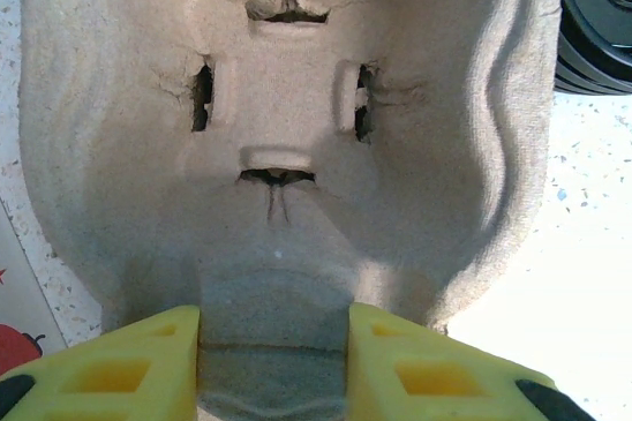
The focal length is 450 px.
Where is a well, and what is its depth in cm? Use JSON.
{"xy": [284, 108], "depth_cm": 12.7}
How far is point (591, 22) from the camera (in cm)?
13.8
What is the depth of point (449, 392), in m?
0.069
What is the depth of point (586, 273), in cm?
18.2
